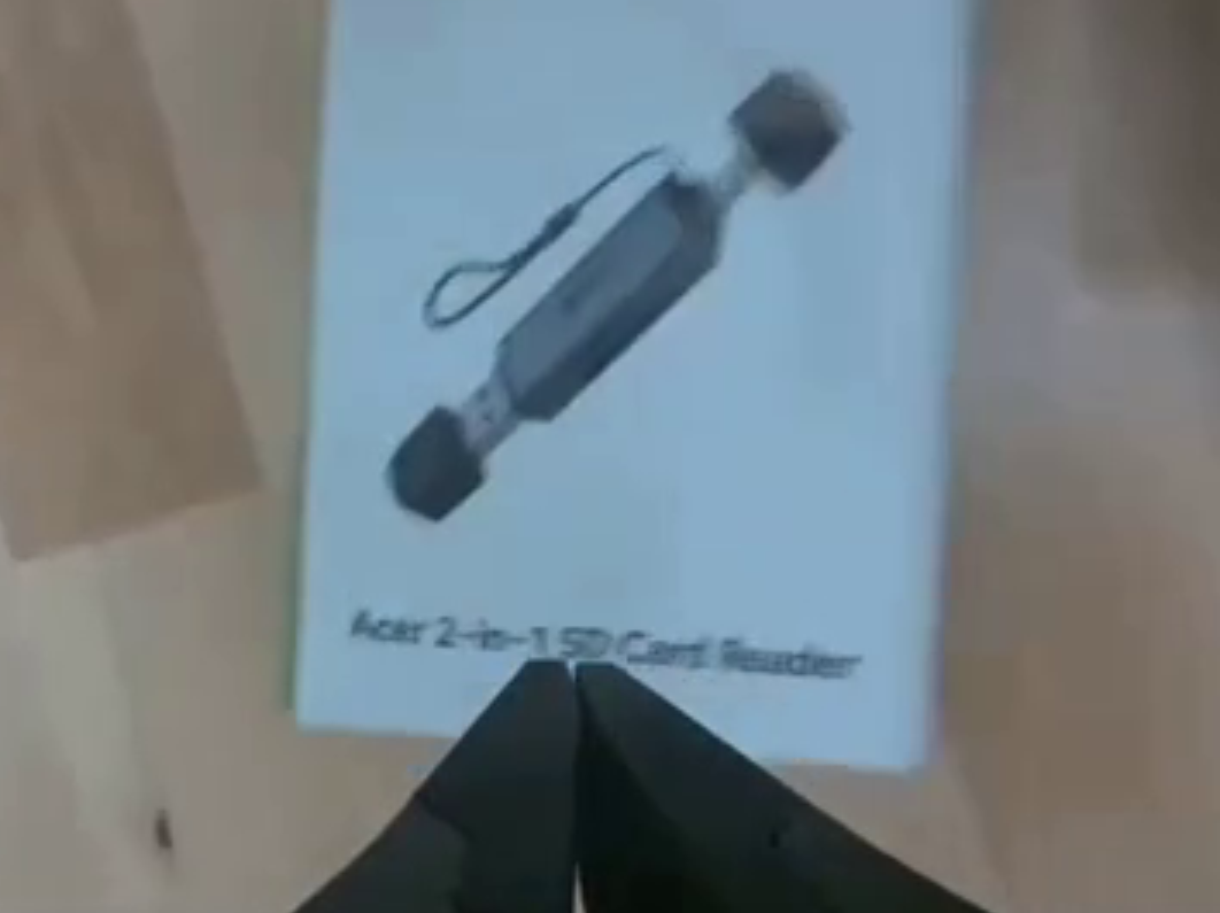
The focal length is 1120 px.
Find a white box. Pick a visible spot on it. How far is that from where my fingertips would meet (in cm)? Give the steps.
Where the fingertips would meet: pixel (574, 700), depth ≈ 10.9 cm
White box: pixel (694, 532), depth ≈ 15.8 cm
Forward = object depth - fingertip depth = 15.8 - 10.9 = 4.9 cm
Right of the fingertips ≈ 2.2 cm
Down from the fingertips ≈ -1.5 cm
Straight-line distance = √(forward² + right² + down²) = √(4.9² + 2.2² + (-1.5)²) = 5.6 cm
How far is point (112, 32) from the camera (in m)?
0.174
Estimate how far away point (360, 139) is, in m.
0.166
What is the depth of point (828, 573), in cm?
15.4
